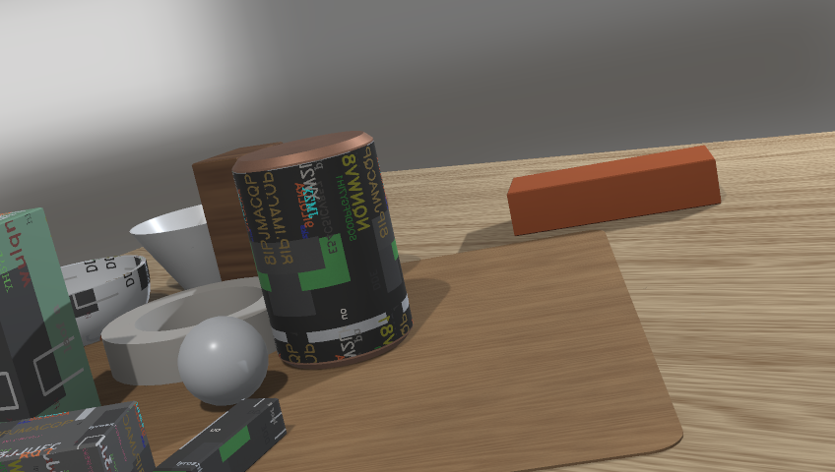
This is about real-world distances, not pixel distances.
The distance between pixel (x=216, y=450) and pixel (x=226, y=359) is 8 centimetres.
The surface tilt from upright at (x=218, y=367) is 11°.
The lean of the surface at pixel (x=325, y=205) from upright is 0°.
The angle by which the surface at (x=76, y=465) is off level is 90°.
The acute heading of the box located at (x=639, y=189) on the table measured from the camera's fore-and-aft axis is 78°.
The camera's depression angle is 12°.
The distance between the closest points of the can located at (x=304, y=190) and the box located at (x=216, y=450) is 7 centimetres.
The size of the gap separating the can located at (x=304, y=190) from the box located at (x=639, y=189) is 17 centimetres.
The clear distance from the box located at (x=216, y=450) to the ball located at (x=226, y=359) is 3 centimetres.
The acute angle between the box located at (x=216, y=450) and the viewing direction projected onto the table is 26°.
